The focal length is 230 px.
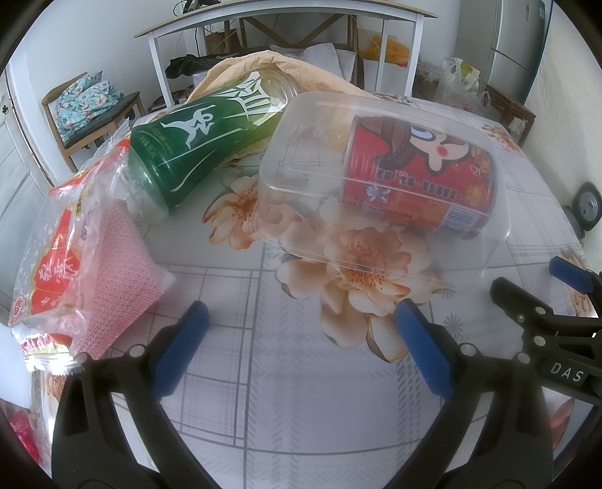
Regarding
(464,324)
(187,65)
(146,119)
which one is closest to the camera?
(464,324)

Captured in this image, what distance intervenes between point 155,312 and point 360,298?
137mm

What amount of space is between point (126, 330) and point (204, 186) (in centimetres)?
14.1

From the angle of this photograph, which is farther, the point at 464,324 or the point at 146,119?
the point at 146,119

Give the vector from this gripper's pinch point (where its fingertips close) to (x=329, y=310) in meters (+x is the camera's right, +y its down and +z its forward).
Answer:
(0.017, 0.006, 0.003)

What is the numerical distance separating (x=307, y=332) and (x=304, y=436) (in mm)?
63

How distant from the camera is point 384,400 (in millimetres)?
101

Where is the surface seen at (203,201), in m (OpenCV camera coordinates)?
(-0.084, -0.035, 0.185)

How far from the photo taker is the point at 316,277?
0.144 metres

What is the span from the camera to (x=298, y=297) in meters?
0.138

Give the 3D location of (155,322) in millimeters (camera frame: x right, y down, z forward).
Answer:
(-99, 55, 128)

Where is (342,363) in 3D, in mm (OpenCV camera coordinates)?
(22, 68, 116)

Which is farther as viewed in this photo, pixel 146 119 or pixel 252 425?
pixel 146 119

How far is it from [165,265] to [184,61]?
1206mm

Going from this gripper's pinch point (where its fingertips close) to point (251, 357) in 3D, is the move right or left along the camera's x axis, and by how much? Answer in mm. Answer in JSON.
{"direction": "left", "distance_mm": 28}

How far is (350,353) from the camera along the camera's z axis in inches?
4.68

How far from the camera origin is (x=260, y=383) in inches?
4.34

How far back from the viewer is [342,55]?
1132mm

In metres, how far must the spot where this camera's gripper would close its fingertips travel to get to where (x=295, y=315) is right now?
0.009

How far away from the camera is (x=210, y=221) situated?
0.564 feet

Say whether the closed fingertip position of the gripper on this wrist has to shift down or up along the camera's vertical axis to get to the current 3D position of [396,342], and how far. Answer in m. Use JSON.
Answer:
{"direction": "down", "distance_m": 0.025}

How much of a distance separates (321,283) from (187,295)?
8.9cm

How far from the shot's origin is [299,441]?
9.0 cm

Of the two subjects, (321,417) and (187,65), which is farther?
(187,65)

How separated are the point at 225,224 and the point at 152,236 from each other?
0.222ft

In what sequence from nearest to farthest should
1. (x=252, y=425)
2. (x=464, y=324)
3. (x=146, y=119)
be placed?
(x=252, y=425) < (x=464, y=324) < (x=146, y=119)

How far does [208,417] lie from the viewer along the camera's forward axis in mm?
97
